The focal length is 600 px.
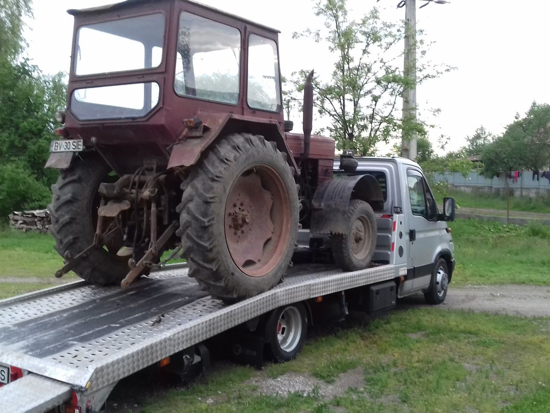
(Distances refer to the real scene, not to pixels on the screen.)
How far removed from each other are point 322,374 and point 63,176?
130 inches

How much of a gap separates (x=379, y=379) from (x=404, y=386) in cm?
25

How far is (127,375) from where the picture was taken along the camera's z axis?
165 inches

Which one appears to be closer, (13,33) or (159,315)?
(159,315)

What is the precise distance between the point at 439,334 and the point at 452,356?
0.97 m

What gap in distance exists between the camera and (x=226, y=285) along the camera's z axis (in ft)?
17.2

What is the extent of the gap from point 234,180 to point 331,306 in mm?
2420

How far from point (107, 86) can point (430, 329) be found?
16.0 ft

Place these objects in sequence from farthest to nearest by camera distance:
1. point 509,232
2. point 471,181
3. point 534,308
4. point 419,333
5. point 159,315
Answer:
point 471,181 > point 509,232 > point 534,308 > point 419,333 > point 159,315

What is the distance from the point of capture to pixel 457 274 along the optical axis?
1300 cm

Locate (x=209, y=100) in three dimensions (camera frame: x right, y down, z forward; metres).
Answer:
(-0.61, -1.00, 5.59)

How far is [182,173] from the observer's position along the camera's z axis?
5.32 meters

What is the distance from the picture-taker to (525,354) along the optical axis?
6.57 m

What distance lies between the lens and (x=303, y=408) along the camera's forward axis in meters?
4.88

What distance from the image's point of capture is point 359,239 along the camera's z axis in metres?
7.44

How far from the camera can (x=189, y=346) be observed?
15.9 ft

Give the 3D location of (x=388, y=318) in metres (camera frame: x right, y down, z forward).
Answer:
(1.58, 1.56, 8.31)

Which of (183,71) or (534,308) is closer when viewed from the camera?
(183,71)

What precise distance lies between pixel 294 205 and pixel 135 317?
6.44 feet

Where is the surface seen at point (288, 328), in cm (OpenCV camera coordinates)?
(15, 130, 635)

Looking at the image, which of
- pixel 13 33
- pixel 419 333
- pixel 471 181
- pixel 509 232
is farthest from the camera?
pixel 471 181

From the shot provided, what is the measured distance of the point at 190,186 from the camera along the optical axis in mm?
5145
